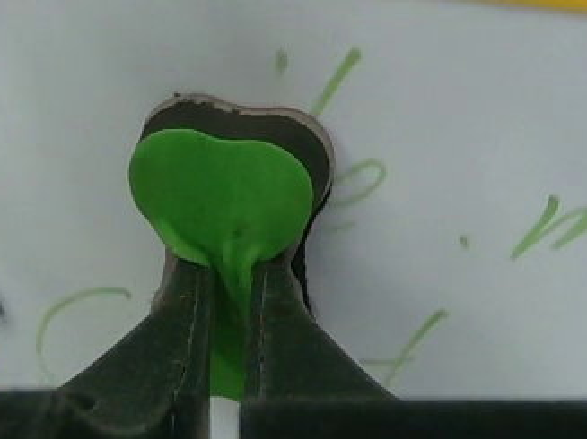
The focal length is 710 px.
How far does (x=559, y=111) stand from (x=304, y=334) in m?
0.065

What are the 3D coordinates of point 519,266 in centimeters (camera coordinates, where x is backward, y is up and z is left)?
(-15.3, -1.0, -4.8)

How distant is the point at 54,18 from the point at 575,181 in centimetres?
10.5

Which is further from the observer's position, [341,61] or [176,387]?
[341,61]

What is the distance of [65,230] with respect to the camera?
6.70 inches

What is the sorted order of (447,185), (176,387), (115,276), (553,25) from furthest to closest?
(115,276) → (447,185) → (553,25) → (176,387)

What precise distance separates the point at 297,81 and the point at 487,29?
0.035 m

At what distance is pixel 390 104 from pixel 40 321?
0.394 feet

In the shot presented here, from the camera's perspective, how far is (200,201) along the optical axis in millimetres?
128

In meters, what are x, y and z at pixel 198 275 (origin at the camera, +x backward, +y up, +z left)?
(-0.129, -0.010, 0.017)

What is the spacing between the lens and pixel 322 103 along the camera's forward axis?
0.441 feet

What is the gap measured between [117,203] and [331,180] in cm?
5.3

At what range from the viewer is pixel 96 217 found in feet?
0.543

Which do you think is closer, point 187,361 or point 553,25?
point 187,361

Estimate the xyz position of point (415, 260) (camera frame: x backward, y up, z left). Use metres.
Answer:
(-0.156, -0.009, -0.027)

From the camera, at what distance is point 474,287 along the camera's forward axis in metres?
0.159

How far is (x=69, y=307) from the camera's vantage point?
189 mm

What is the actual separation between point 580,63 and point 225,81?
64mm

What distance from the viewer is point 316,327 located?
0.339 ft

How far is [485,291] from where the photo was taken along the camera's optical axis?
0.159m

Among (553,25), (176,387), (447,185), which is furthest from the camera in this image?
(447,185)

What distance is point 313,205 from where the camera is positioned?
129 mm

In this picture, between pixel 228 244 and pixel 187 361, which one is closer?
pixel 187 361
